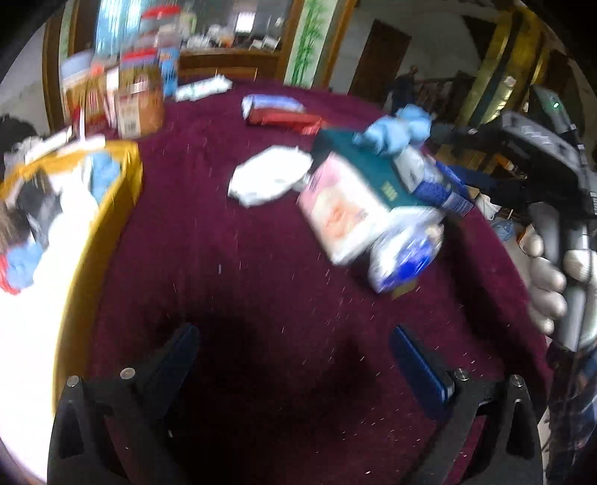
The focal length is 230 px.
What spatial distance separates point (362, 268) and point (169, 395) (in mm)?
167

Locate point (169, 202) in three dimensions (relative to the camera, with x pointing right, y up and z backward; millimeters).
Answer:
(-116, 51, -185)

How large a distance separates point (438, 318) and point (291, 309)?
0.443ft

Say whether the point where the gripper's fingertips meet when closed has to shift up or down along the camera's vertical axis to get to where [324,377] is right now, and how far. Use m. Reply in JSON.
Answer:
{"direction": "down", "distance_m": 0.040}

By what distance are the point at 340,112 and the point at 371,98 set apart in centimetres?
465.9

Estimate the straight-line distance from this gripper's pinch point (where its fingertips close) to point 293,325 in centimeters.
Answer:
1.8

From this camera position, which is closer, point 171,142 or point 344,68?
point 171,142

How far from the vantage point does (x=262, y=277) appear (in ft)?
0.529

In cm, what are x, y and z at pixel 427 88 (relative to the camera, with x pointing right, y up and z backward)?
(181.3, 230.7, -210.7)

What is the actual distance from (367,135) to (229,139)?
7.30 inches

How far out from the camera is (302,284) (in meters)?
0.166

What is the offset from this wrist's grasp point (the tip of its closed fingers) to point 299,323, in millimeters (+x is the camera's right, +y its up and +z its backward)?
(3, -9, -16)

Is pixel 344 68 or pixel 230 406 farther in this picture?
pixel 344 68

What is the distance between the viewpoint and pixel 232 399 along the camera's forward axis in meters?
0.108

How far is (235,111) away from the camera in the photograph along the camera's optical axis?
345 millimetres

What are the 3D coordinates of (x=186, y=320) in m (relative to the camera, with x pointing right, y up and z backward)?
(-0.068, -0.040, -0.130)

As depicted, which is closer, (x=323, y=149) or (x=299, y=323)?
(x=299, y=323)

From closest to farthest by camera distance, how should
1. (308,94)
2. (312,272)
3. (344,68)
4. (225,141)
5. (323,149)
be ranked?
(312,272)
(323,149)
(225,141)
(308,94)
(344,68)

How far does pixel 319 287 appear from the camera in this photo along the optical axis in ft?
0.548

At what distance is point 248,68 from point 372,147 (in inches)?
42.89

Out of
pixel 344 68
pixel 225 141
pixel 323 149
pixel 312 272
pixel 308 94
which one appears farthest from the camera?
pixel 344 68

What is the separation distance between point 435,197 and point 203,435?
9.28 inches

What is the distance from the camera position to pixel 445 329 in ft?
0.549

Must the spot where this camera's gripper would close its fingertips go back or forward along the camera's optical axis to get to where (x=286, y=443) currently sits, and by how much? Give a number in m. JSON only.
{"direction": "back", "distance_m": 0.033}

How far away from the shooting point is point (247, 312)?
0.143 meters

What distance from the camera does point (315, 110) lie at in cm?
43.6

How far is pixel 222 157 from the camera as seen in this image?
0.244 meters
